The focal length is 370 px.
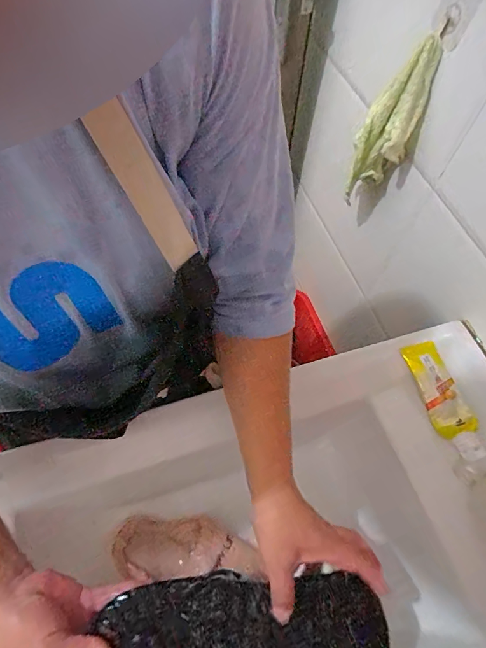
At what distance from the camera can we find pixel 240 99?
0.22m

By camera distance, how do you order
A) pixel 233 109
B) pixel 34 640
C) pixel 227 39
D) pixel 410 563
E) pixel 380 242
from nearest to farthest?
pixel 227 39
pixel 233 109
pixel 34 640
pixel 410 563
pixel 380 242

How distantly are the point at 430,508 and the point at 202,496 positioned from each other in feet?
0.95

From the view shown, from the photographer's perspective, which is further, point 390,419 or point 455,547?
point 390,419

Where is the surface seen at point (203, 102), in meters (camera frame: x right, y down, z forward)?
(-0.022, -0.122, 0.204)

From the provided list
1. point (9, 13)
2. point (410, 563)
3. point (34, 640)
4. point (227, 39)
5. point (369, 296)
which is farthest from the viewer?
point (369, 296)

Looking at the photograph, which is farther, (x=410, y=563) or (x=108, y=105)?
(x=410, y=563)

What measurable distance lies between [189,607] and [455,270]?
0.55 metres

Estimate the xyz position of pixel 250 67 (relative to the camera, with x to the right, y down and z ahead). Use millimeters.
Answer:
(4, -145, 207)

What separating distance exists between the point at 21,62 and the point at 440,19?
20.09 inches

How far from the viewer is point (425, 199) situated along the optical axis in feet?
1.85

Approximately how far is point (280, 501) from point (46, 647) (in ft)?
0.72

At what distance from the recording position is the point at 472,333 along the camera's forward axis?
0.54 m

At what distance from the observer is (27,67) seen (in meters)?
0.17

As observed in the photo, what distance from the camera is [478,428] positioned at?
46.5 centimetres

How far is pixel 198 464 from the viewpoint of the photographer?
1.689ft

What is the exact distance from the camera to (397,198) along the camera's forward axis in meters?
0.63

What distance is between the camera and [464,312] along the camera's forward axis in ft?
1.84

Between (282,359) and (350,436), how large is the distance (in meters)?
0.23

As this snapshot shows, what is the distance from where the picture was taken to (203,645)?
325 mm

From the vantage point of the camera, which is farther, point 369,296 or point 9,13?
point 369,296

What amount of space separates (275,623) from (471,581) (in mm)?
221

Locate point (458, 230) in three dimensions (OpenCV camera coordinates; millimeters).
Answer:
(305, -132, 520)
